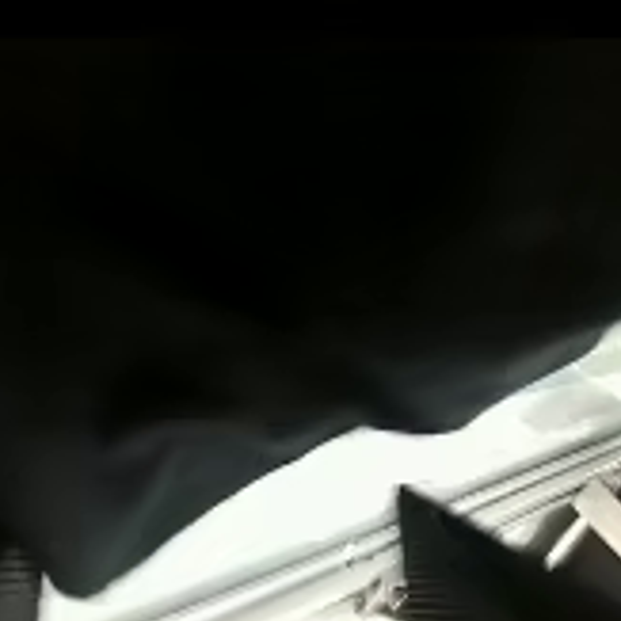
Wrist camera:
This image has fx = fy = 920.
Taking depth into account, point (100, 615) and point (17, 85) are 141 mm apart.
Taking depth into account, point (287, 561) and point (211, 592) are 30 mm apart.
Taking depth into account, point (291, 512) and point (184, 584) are 35 mm apart.
